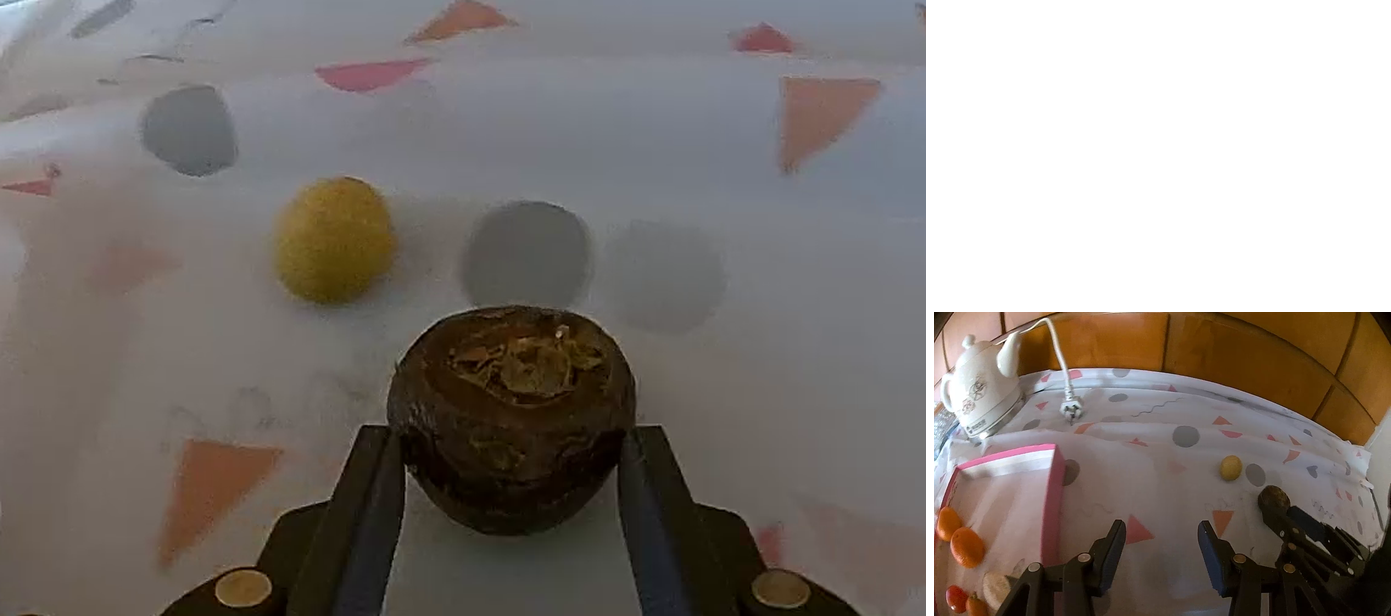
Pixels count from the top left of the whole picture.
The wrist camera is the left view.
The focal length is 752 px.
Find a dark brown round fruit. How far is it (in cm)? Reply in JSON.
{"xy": [511, 426], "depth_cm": 11.3}
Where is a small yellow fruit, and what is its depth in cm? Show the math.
Position in the image: (334, 240)
Opposite edges: (335, 177), (335, 306)
Apparent span = 306 − 177 = 129 px
Real span ≈ 2.8 cm
Depth = focal length × real span ÷ apparent span = 752 × 2.8 ÷ 129 = 16.3 cm
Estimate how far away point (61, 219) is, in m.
0.184
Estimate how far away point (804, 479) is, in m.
0.129
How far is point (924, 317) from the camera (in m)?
0.146
